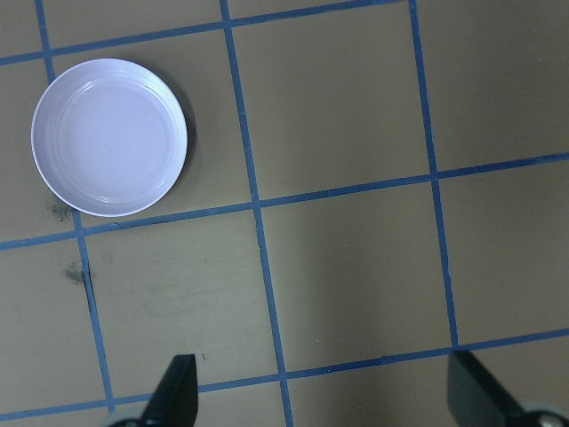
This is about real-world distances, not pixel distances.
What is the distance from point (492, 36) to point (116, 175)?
1.734 feet

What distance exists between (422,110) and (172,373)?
0.501 m

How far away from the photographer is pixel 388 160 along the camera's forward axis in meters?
0.547

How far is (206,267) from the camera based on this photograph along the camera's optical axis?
555mm

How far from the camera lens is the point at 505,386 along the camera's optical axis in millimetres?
565

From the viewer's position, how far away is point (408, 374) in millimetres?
564

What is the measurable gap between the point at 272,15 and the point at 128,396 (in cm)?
54.9

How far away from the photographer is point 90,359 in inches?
22.11

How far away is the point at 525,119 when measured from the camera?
54.4 cm

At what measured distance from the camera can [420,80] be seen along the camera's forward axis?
1.777ft

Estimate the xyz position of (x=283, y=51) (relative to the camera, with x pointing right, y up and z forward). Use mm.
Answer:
(-8, 210, 539)

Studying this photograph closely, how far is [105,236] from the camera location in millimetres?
552

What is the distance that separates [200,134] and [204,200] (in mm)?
87

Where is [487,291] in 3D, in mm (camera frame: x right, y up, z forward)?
(269, -109, 557)

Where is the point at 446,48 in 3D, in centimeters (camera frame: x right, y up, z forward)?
(20.7, 21.4, 53.9)

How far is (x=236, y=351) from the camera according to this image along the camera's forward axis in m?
0.561

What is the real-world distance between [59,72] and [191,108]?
181mm

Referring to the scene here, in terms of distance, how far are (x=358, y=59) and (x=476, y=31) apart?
0.523 feet
